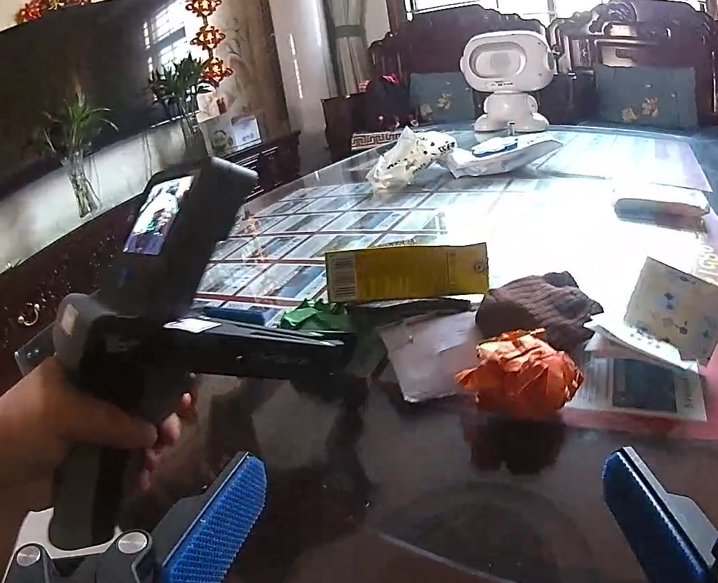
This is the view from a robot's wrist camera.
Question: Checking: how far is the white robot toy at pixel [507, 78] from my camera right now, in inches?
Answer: Looks like 40 inches.

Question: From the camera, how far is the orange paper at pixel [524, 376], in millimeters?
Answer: Close to 184 millimeters.

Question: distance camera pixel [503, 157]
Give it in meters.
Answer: Roughly 0.64 meters from the viewpoint.

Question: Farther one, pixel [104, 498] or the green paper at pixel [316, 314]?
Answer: The green paper at pixel [316, 314] is the more distant one.

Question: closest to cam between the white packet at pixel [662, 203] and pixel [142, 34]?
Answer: The white packet at pixel [662, 203], I think.

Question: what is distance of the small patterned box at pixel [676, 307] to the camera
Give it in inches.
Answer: 8 inches from the camera.

